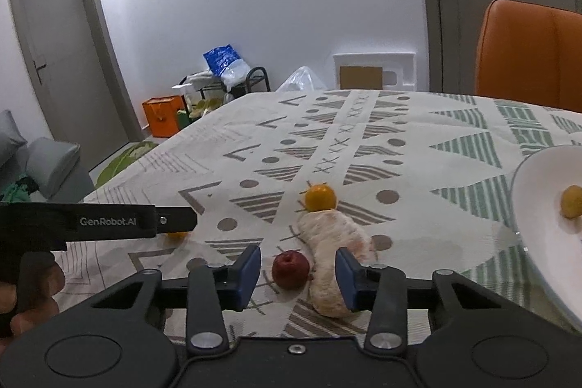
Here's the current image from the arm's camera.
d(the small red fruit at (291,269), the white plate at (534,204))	18 centimetres.
